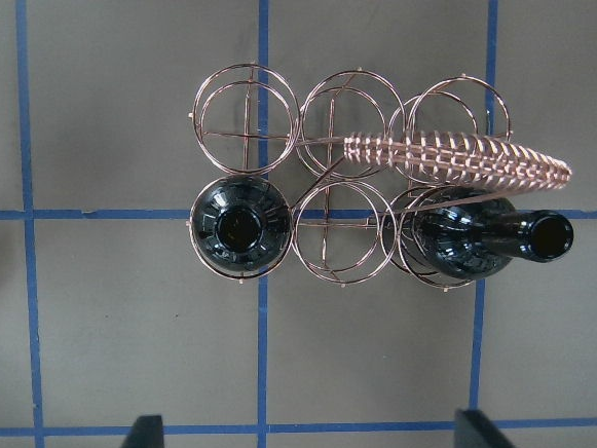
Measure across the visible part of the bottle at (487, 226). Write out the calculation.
Real span ~ 5.4 cm
Opposite edges: (484, 201), (493, 273)
Span in pixels = sqrt((493 - 484)**2 + (273 - 201)**2) = 73 px
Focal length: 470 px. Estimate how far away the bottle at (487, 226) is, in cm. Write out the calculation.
Depth = focal length * real span / span in pixels = 470 * 5.4 / 73 = 34.8 cm
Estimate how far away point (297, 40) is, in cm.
48.4
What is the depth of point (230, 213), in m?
0.248
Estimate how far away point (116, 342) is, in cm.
51.2
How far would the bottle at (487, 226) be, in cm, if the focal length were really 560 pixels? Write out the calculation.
Depth = focal length * real span / span in pixels = 560 * 5.4 / 73 = 41.4 cm
